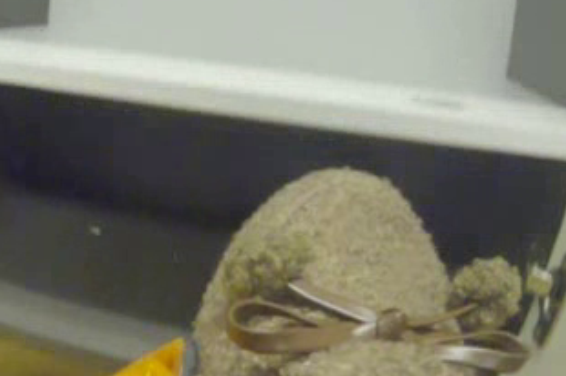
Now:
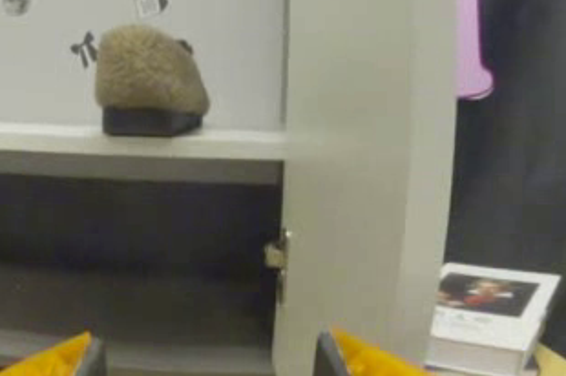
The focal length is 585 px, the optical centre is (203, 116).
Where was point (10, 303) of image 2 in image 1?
[163, 282]
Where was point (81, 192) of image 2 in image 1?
[262, 142]
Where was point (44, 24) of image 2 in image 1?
out of view
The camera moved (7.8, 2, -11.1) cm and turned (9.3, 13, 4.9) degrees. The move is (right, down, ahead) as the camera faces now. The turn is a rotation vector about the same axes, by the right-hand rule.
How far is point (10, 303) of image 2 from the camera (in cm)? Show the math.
Same point in image 1: (163, 282)
Lens distortion: too large to triangulate
Depth ≈ 50.6 cm
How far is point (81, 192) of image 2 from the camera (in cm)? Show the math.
Same point in image 1: (262, 142)
Lens distortion: too large to triangulate
Depth ≈ 67.1 cm
